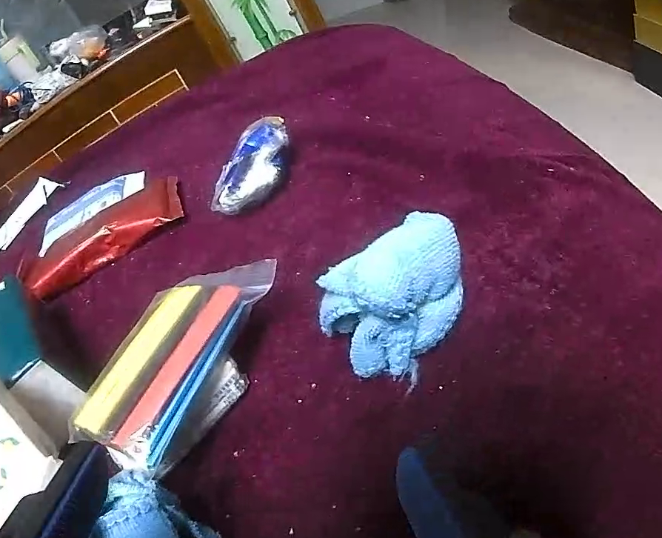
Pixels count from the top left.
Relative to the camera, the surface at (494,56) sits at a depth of 220.8 cm.
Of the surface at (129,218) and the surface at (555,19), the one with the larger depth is the surface at (555,19).
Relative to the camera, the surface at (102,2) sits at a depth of 101.7 cm.
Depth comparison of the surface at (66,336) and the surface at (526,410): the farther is the surface at (66,336).
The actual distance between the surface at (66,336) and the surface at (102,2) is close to 119.2 cm.
